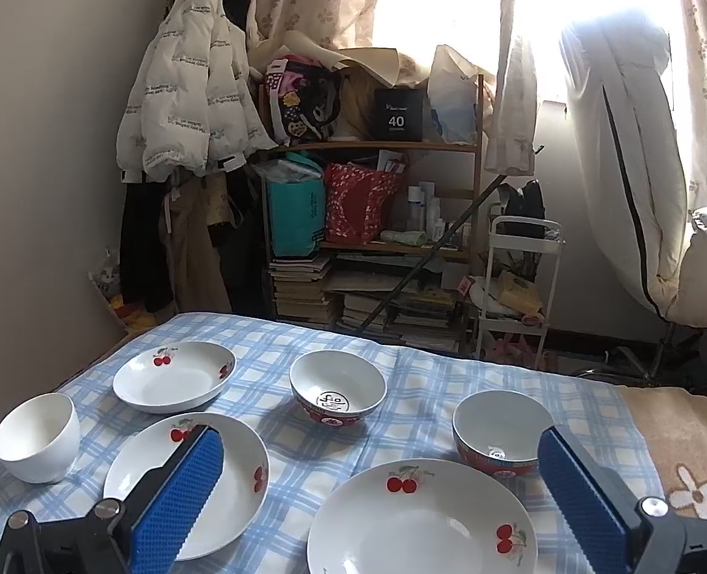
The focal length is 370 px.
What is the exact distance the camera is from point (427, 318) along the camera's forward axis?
1214 millimetres

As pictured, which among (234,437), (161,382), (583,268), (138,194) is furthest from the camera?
(583,268)

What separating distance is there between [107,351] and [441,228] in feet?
4.36

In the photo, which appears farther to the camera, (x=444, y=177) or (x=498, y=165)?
(x=444, y=177)

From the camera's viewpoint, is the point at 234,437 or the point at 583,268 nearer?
the point at 234,437

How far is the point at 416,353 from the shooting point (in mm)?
571

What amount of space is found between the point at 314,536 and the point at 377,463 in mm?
115

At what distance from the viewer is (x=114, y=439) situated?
14.47 inches

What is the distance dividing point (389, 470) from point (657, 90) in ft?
2.67

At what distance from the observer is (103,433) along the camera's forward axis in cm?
37.6

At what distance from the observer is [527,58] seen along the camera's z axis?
845mm

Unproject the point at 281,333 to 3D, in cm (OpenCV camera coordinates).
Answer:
(-12.3, 7.7, 62.5)

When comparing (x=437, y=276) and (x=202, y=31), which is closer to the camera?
(x=202, y=31)

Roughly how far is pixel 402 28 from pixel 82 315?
1.55 metres

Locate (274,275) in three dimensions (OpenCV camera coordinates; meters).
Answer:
(-0.267, -0.042, 1.253)

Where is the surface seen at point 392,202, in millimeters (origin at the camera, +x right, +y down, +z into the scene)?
(125, -280, 1210)

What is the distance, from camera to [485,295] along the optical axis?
3.039 ft

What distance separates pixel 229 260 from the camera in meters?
1.29

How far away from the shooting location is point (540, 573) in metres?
0.21

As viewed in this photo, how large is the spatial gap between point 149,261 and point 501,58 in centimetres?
123.6

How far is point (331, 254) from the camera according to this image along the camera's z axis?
1259mm

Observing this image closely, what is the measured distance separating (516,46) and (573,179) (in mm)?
538

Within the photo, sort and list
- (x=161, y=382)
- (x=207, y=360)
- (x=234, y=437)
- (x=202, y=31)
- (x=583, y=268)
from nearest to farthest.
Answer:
(x=234, y=437) < (x=161, y=382) < (x=207, y=360) < (x=202, y=31) < (x=583, y=268)
